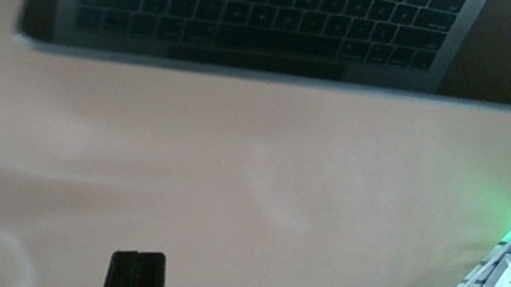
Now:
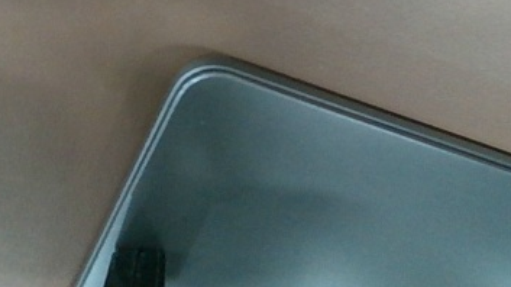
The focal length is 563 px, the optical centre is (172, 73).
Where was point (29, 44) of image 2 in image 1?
out of view
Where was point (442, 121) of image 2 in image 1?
out of view
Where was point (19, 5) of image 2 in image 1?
out of view
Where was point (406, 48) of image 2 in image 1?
out of view
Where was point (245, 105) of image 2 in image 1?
out of view
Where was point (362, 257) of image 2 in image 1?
out of view
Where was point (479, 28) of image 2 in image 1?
out of view
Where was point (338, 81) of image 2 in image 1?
out of view
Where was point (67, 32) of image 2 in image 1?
out of view
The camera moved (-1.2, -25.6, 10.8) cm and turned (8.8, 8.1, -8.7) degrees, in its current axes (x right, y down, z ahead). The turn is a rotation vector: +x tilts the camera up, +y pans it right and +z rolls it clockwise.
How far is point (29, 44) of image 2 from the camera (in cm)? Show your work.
Same point in image 1: out of view, so can't triangulate
Depth by eye: about 13.0 cm
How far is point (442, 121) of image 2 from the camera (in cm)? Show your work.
Same point in image 1: out of view, so can't triangulate
Depth by eye: about 15.3 cm
